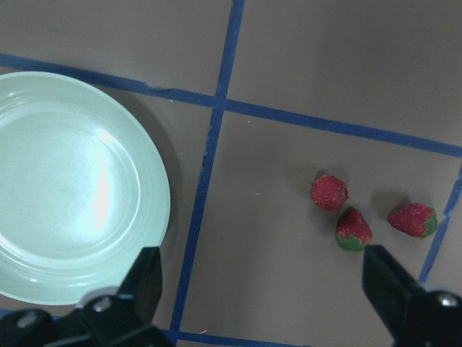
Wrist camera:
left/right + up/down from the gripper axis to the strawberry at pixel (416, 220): 14.3 cm right; 3.1 cm down.
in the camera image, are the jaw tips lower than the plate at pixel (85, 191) Yes.
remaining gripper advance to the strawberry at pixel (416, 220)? 13.8 cm.
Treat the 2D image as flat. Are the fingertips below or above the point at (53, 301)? Above.
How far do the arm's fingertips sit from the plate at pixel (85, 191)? 19.2 cm.
